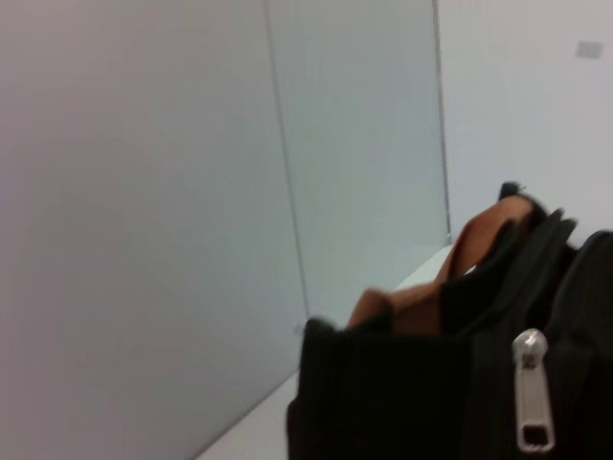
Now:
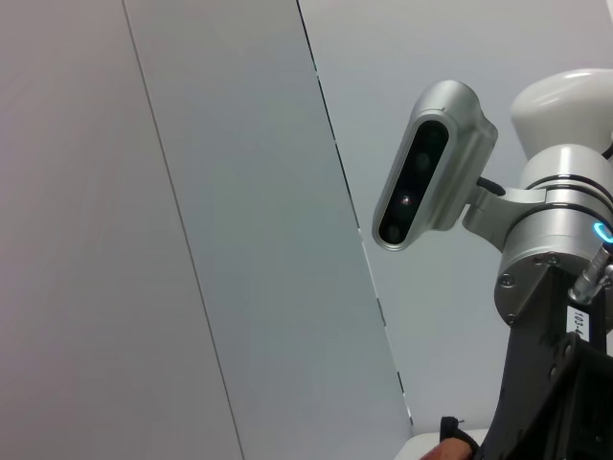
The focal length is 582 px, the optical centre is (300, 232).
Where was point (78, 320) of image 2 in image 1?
[152, 56]
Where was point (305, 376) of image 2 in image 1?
[357, 167]
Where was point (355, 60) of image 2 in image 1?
out of view
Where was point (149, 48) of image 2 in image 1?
out of view
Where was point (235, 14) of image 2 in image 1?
out of view
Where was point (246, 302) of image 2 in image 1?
[312, 80]
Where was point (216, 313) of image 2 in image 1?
[282, 84]
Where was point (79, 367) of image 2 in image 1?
[152, 103]
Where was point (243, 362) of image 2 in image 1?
[302, 139]
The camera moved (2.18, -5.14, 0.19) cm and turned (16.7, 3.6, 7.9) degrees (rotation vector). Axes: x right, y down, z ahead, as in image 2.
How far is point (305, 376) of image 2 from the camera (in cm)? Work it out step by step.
In image 1: (357, 167)
Lens distortion: small
Without the rotation = (357, 167) rotated by (-16.7, -3.6, -7.9) degrees = (323, 333)
Disparity in y = 333 − 376 = -43 px
Pixels from centre = 333 − 232 = 101 px
Depth = (focal length × move down − pixels from centre × move ahead) / disparity = (582 × (-5.14) − 101 × 0.19) / (-43) = (-2991.48 − 19.19) / (-43) = -3010.67 / (-43) = 70.0 cm
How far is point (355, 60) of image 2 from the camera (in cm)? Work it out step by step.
In image 1: out of view, so can't triangulate
Depth ≈ 87.8 cm
